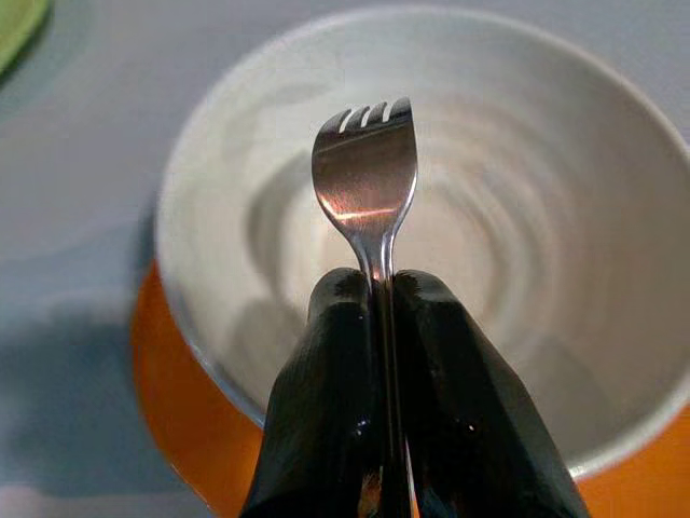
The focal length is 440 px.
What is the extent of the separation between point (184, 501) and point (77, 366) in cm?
6.2

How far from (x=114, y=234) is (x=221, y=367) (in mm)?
102

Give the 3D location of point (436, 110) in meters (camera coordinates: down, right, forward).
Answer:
(-0.051, 0.032, 0.156)

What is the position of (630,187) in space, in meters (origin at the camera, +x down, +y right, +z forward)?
(-0.020, 0.087, 0.132)

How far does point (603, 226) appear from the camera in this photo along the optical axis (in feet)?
0.458

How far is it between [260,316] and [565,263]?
103 millimetres

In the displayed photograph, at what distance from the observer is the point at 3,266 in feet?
0.560

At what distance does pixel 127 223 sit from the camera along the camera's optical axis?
180 millimetres

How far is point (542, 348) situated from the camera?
138mm

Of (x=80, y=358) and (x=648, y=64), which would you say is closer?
(x=80, y=358)

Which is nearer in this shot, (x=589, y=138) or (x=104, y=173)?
(x=589, y=138)

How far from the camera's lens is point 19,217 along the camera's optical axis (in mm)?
181

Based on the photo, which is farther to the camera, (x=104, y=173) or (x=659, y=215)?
(x=104, y=173)

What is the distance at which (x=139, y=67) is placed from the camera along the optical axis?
0.218m

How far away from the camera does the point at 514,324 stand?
14.7 centimetres

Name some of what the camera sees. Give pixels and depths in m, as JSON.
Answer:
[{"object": "metal fork", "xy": [367, 183], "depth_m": 0.114}]

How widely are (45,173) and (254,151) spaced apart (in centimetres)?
10.9

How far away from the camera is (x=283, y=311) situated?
0.486 ft
